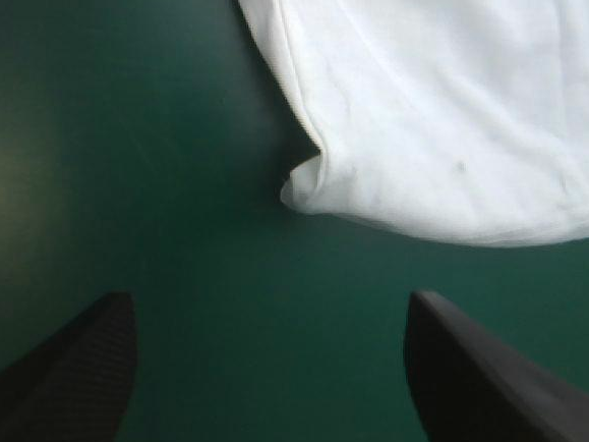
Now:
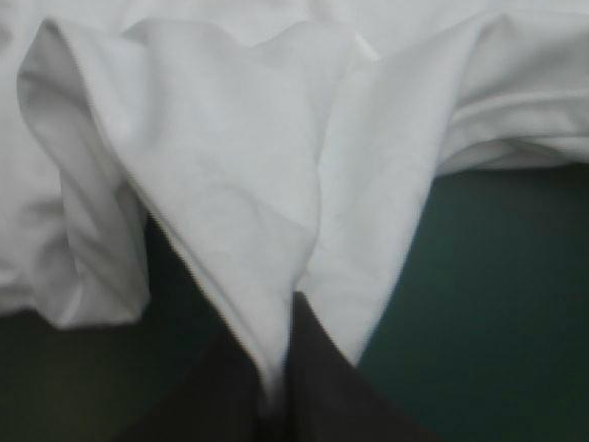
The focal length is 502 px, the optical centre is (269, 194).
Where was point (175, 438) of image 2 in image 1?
on the gripper
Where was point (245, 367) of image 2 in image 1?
on the gripper
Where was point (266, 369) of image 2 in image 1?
moved
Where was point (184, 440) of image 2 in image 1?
on the gripper
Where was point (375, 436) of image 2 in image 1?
on the gripper
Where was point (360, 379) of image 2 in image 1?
on the gripper
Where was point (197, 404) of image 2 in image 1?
on the gripper
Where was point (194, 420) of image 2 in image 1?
on the gripper
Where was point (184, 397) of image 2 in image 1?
on the gripper
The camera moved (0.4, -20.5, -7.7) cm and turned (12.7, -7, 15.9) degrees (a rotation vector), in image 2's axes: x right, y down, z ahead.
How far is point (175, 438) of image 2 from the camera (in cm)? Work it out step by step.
Same point in image 1: it moves with the camera, so can't triangulate
Estimated depth ≈ 6.3 cm
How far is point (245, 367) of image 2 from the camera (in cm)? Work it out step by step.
Same point in image 1: it moves with the camera, so can't triangulate
Estimated depth ≈ 8.3 cm
